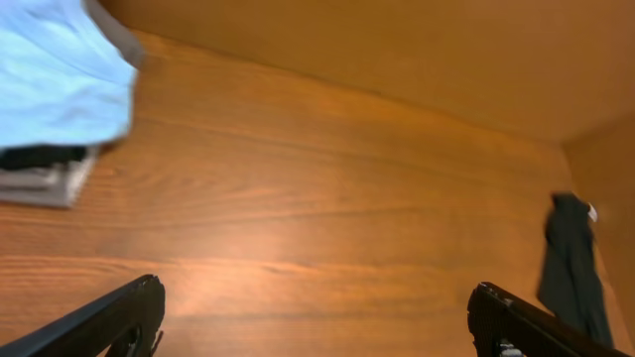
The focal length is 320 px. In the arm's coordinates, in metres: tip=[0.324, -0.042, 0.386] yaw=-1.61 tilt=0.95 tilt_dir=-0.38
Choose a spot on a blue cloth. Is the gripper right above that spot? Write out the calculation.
Blue cloth: pixel (66, 73)
Going straight down, the gripper lands at: (189, 313)
Error right in the picture ≈ -0.180 m
Error up in the picture ≈ 0.246 m
Picture right, in the arm's axes = (cos(yaw), sin(yaw)) = (cos(-1.61), sin(-1.61)) = (-0.039, -0.999)
Picture up, in the arm's axes = (-sin(yaw), cos(yaw)) = (0.999, -0.039)
Move = error right · picture right + error up · picture up = -0.180 · (-0.039, -0.999) + 0.246 · (0.999, -0.039) = (0.253, 0.170) m
Target = tip + move = (0.324, -0.042) + (0.253, 0.170) = (0.577, 0.128) m
Length of the move = √(0.253² + 0.170²) = 0.305 m
Lined up (within 0.02 m)? 0.305 ≥ 0.02, so no
